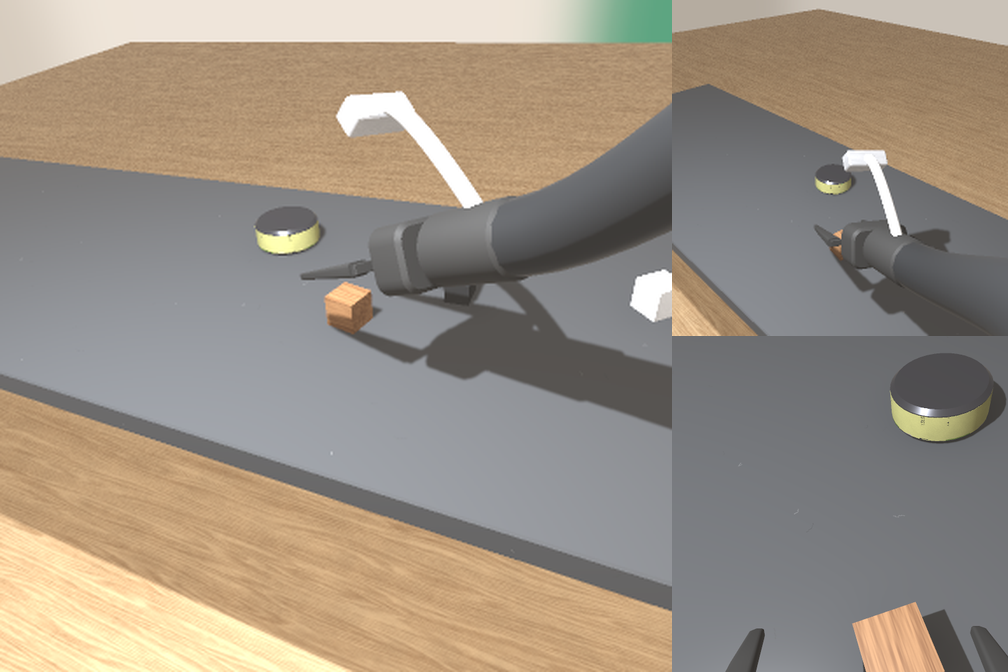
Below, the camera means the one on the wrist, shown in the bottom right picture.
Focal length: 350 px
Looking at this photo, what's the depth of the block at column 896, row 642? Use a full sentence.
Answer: From the lens, the block at column 896, row 642 is about 17.5 centimetres away.
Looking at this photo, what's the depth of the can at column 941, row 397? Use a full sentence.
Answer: From the lens, the can at column 941, row 397 is about 27.8 centimetres away.
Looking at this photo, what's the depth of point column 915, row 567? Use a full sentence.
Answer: From the lens, point column 915, row 567 is about 23.5 centimetres away.
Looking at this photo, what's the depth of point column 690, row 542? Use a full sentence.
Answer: From the lens, point column 690, row 542 is about 28.3 centimetres away.
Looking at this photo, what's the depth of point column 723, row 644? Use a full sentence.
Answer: From the lens, point column 723, row 644 is about 22.8 centimetres away.
